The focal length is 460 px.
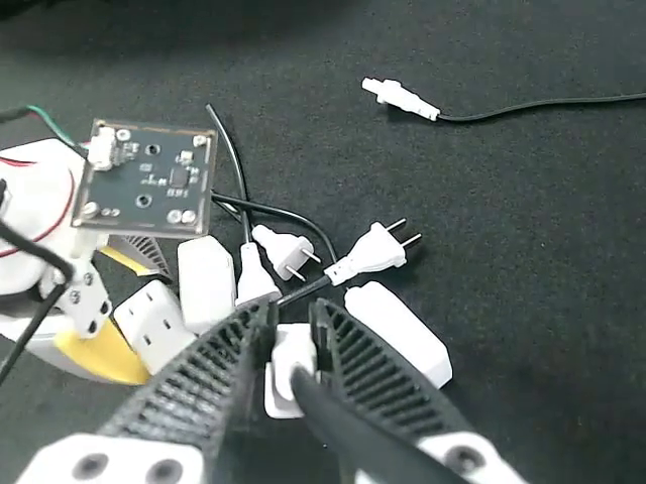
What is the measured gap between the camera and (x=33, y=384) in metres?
0.25

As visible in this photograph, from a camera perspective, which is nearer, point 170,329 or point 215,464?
point 215,464

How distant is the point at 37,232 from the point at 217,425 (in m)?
0.13

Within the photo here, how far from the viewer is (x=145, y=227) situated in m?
0.15

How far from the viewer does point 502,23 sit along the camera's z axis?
11.38 inches

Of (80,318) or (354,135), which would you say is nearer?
(80,318)

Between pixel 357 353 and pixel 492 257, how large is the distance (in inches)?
5.24

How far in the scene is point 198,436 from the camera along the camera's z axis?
0.08m

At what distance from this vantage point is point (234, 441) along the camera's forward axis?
87mm

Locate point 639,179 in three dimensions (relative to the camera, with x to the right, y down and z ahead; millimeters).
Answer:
(151, -26, 215)

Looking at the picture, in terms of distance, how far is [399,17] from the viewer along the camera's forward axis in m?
0.32

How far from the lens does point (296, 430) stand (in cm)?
20.2

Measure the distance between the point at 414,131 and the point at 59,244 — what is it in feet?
0.62

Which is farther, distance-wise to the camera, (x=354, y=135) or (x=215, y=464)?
(x=354, y=135)

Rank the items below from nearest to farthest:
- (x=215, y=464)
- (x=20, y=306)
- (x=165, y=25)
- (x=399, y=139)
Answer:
(x=215, y=464) → (x=20, y=306) → (x=399, y=139) → (x=165, y=25)

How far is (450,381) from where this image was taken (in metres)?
0.19

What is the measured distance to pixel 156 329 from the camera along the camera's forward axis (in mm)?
229

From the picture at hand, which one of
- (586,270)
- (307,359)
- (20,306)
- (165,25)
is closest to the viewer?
(307,359)

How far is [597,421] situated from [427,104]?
17.7cm

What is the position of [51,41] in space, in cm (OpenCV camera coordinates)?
(-25.5, -18.7, 44.2)

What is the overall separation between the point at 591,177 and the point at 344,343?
17.7 cm

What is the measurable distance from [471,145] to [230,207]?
14.1 cm

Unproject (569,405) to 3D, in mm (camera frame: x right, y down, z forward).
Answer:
(98, 66, 179)
